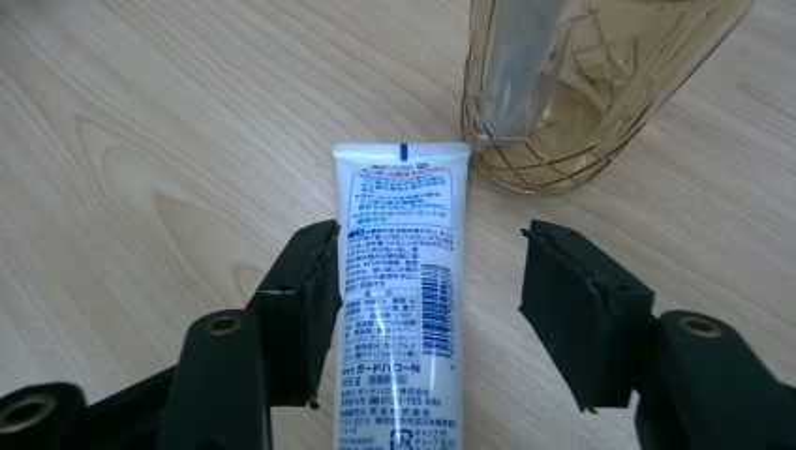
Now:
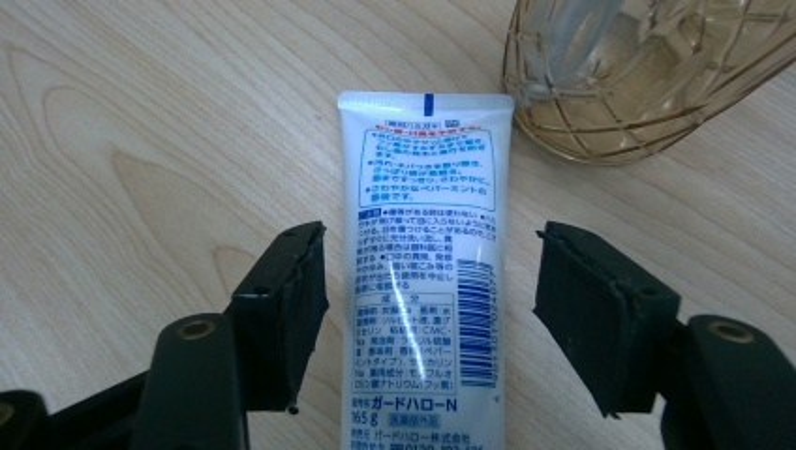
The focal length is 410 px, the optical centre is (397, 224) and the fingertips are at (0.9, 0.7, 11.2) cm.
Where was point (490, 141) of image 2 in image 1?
[450, 177]
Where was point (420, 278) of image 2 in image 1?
[393, 278]
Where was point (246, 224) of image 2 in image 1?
[261, 248]
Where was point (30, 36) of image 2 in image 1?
[95, 110]
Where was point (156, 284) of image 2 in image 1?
[188, 297]
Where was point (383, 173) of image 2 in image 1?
[367, 203]
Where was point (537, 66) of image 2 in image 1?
[480, 121]
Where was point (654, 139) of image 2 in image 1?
[573, 171]
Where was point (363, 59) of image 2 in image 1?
[353, 119]
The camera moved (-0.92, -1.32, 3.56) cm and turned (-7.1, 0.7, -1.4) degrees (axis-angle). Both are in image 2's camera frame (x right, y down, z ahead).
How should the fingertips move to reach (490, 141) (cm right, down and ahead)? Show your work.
In image 1: (450, 177)
Lens distortion: small
Without the rotation = (450, 177) rotated by (7.1, -0.7, 1.4) degrees = (448, 126)
Shift in x = 448 - 490 = -42 px
Pixels from centre = 448 - 397 = 51 px
Depth = (focal length * move right - pixels from centre * move ahead) / shift = (410 * (-0.92) - 51 * 3.56) / (-42) = (-377.2 - 181.56) / (-42) = -558.76 / (-42) = 13.3 cm
Right of the camera = (x - centre x) * depth / focal length = (490 - 397) * 13.3 / 410 = 3.0 cm
Down from the camera = (y - centre y) * depth / focal length = (141 - 224) * 13.3 / 410 = -2.7 cm
Offset = (right, down, depth) - fingertips = (3.0, -2.7, 13.3) - (0.9, 0.7, 11.2) = (2.1, -3.4, 2.1) cm
Between the fingers? no
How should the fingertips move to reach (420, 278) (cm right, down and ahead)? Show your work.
In image 1: (393, 278)
Lens distortion: small
Without the rotation = (393, 278) rotated by (7.1, -0.7, 1.4) degrees = (387, 227)
Shift in y = 227 - 278 = -51 px
Pixels from centre = 227 - 224 = 3 px
Depth = (focal length * move down - pixels from centre * move ahead) / shift = (410 * (-1.32) - 3 * 3.56) / (-51) = (-541.2 - 10.68) / (-51) = -551.88 / (-51) = 10.8 cm
Right of the camera = (x - centre x) * depth / focal length = (420 - 397) * 10.8 / 410 = 0.6 cm
Down from the camera = (y - centre y) * depth / focal length = (278 - 224) * 10.8 / 410 = 1.4 cm
Offset = (right, down, depth) - fingertips = (0.6, 1.4, 10.8) - (0.9, 0.7, 11.2) = (-0.3, 0.7, -0.4) cm
Between the fingers? yes
